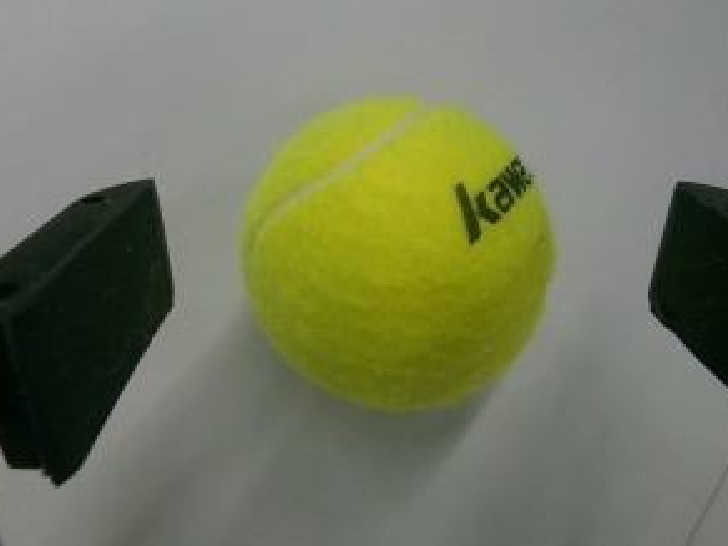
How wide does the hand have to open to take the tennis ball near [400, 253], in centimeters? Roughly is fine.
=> Roughly 6 centimeters.
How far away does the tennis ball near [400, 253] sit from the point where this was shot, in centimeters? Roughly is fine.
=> 9 centimeters.
